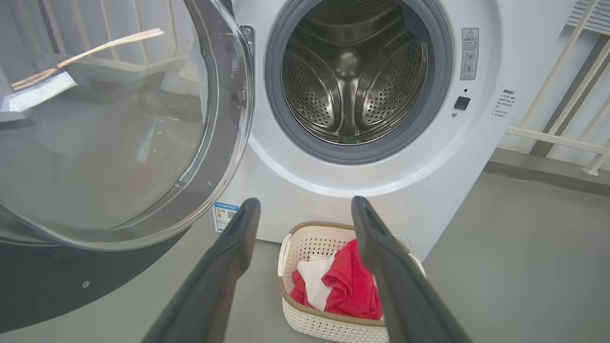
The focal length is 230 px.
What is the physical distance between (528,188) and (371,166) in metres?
1.304

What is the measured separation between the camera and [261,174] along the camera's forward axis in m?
0.573

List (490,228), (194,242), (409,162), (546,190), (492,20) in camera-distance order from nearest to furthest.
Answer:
(492,20) → (409,162) → (194,242) → (490,228) → (546,190)

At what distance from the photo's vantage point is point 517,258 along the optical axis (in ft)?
2.629

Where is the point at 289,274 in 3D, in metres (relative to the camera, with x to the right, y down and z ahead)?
(-0.041, 0.223, 0.563)

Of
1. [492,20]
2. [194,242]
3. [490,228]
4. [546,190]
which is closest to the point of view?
[492,20]

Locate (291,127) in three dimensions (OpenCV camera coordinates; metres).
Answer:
(-0.034, -0.124, 0.520)

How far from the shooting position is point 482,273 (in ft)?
2.401

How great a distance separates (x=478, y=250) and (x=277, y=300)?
729 millimetres

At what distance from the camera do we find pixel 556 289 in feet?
2.315

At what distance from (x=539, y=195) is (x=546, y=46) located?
123.4 centimetres

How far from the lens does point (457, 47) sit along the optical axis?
396mm

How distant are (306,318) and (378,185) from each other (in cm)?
33.1

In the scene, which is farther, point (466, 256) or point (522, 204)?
point (522, 204)

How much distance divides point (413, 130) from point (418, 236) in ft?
0.960

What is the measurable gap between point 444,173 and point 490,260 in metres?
0.515

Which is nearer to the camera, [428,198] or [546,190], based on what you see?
[428,198]

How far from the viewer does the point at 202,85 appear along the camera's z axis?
1.125 ft

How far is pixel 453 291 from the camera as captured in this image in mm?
665

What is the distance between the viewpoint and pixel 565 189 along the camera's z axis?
1303 millimetres

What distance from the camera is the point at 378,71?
2.538ft

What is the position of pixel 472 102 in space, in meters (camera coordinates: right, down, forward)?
(0.319, -0.155, 0.439)
